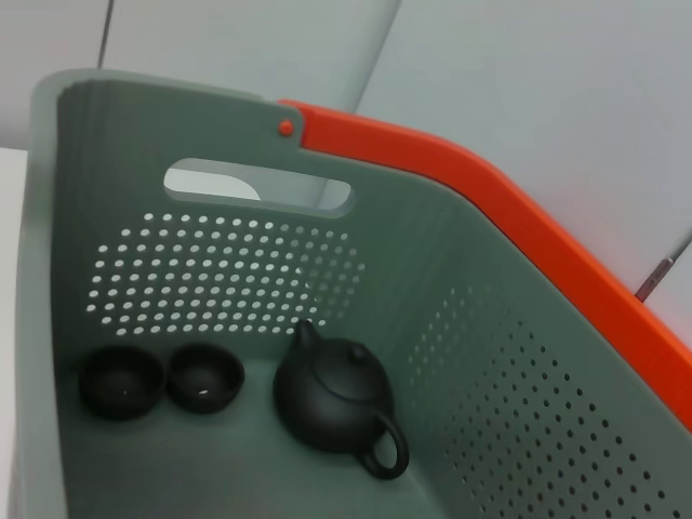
- Quick check: width of the teapot, in m?
- 0.086 m
- which of the grey-green storage bin and the teapot does the camera see from farther away
- The teapot
- I'm wondering how far the teapot @ (332, 389) is from the grey-green storage bin @ (544, 395). [m]
- 0.127 m
